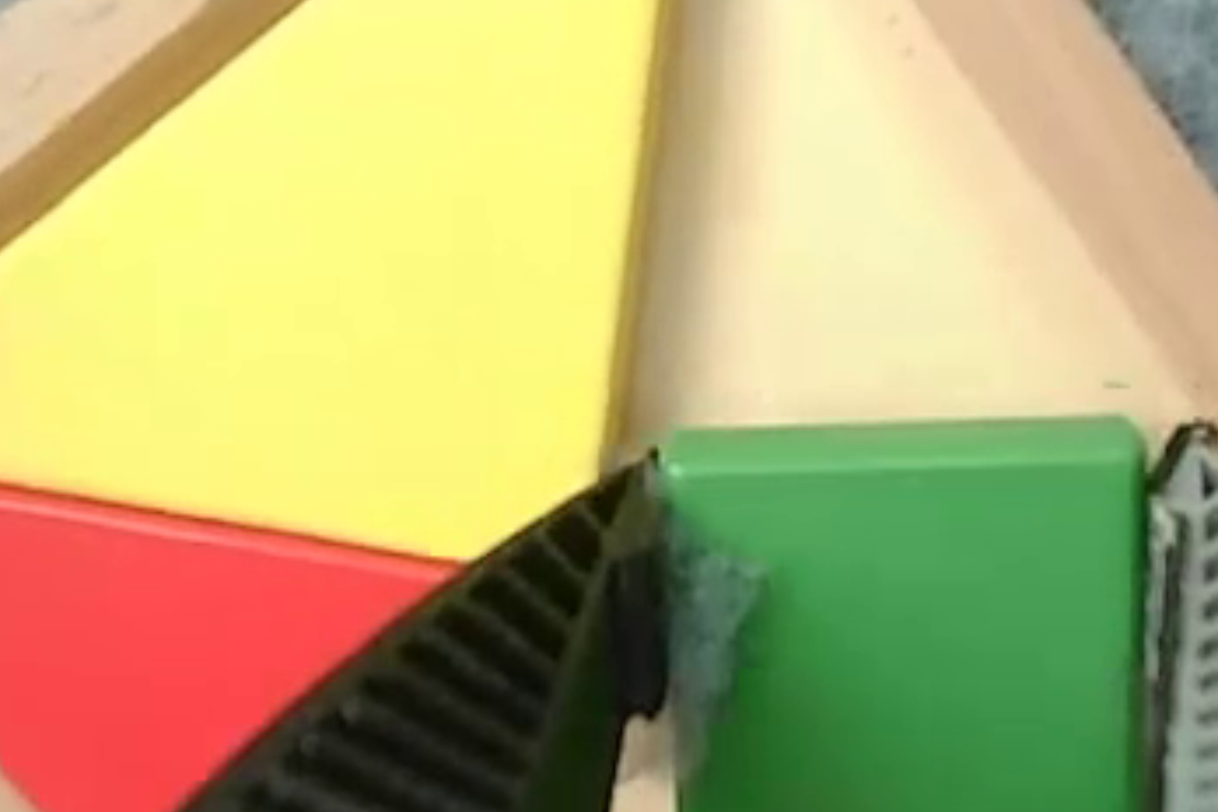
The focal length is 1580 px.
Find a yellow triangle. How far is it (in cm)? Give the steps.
Pixel: (327, 313)
Endpoints: (238, 58), (586, 479)
Apparent span = sqrt((586 - 238)^2 + (479 - 58)^2) = 546 px
True span: about 4.2 cm
Depth = focal length * true span / apparent span = 1580 * 4.2 / 546 = 12.2 cm
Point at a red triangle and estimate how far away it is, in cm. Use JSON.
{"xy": [110, 645], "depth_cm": 13.2}
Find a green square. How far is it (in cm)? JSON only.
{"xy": [925, 722], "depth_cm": 12.2}
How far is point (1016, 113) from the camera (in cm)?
11.9
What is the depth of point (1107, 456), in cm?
11.7
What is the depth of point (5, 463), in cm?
13.0
